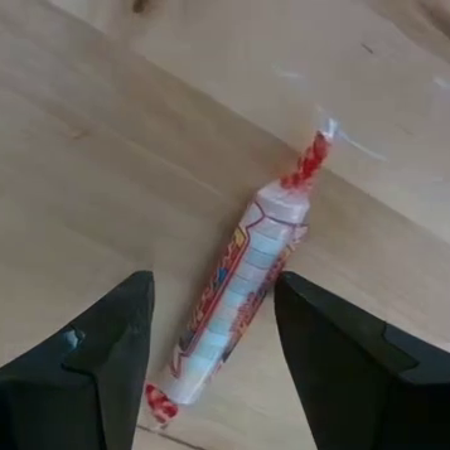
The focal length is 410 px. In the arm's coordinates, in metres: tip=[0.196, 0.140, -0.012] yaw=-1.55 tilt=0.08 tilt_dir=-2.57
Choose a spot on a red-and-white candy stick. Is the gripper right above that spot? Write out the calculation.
Red-and-white candy stick: at (238, 296)
Where the gripper would land: (223, 294)
Gap right in the picture ≈ 0.003 m
Gap up in the picture ≈ 0.004 m
Picture right, in the arm's axes = (cos(yaw), sin(yaw)) = (cos(-1.55), sin(-1.55)) = (0.021, -1.000)
Picture up, in the arm's axes = (-sin(yaw), cos(yaw)) = (1.000, 0.021)
Move = gap right × picture right + gap up × picture up = 0.003 × (0.021, -1.000) + 0.004 × (1.000, 0.021) = (0.004, -0.003) m
Goal = tip + move = (0.196, 0.140) + (0.004, -0.003) = (0.200, 0.137) m
Length of the move = √(0.004² + (-0.003)²) = 0.005 m
Lined up (within 0.02 m)? 0.005 < 0.02, so yes
